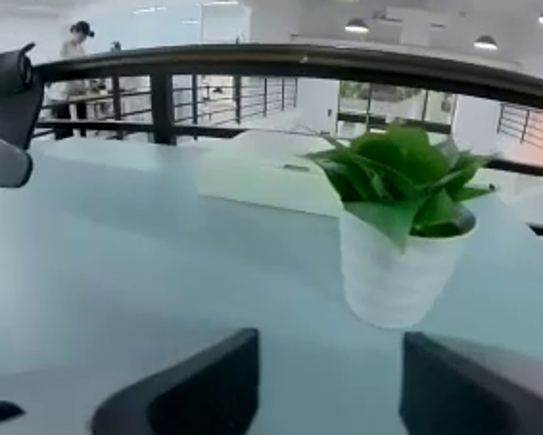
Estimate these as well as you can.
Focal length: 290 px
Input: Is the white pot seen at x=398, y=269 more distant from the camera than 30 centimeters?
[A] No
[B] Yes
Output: A
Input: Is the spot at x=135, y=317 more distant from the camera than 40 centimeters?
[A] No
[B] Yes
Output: A
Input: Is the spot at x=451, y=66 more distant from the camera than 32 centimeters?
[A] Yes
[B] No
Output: A
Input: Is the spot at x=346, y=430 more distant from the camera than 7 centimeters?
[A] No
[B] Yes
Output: B
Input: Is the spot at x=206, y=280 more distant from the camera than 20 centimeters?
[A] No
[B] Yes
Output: B
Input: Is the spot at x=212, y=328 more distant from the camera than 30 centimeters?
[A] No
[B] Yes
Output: A
